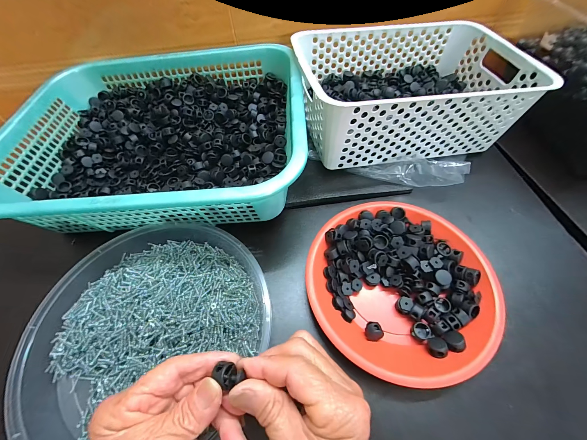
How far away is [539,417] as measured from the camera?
0.222 meters

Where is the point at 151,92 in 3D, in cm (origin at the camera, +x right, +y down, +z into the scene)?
(-22.8, -20.4, 40.3)

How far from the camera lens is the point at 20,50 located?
42.5 cm

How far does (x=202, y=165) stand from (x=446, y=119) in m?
0.328

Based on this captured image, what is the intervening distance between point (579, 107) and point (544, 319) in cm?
29.9

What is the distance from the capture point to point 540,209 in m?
0.336

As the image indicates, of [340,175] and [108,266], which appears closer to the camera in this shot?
[108,266]

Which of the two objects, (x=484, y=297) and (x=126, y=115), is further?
(x=126, y=115)

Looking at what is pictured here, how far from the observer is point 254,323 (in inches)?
10.60

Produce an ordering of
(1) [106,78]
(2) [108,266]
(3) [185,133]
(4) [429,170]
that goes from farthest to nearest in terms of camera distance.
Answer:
(1) [106,78] > (3) [185,133] > (4) [429,170] > (2) [108,266]

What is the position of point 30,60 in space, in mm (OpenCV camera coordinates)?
(-461, -280, 440)

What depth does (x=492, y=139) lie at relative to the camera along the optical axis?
36.7cm

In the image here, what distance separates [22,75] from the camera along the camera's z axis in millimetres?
454

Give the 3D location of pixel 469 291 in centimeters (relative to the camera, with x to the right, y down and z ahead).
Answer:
(18.5, 7.5, 26.4)

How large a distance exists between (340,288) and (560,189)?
444 mm

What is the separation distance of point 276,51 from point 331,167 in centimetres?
19.1

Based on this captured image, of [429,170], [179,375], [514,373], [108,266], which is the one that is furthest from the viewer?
[429,170]

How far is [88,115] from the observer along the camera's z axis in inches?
16.13

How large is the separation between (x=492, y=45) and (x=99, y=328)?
2.058ft

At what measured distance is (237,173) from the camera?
35.4 cm

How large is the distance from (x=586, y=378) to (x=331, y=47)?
496 mm

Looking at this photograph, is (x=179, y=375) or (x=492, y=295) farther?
(x=492, y=295)

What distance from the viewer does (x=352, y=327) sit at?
0.264 metres
